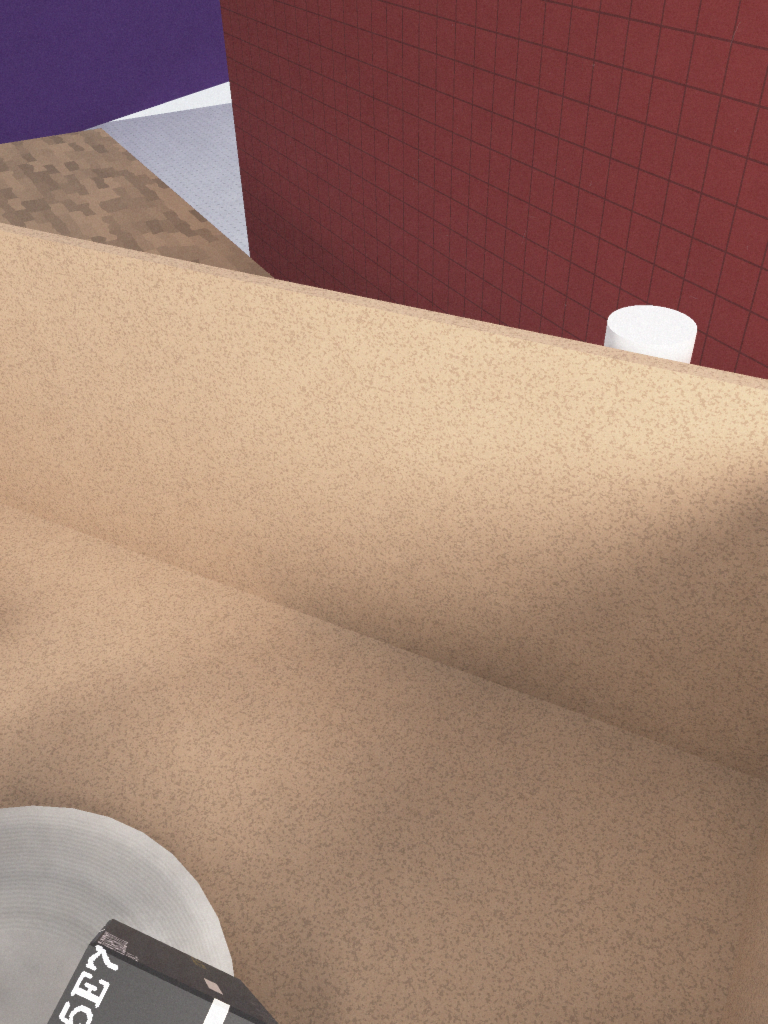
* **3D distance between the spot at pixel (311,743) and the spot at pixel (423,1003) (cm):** 11.1
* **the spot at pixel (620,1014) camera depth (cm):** 28.2
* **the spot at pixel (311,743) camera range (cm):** 36.6
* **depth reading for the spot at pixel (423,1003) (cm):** 28.5
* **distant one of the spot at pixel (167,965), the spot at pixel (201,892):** spot at pixel (201,892)
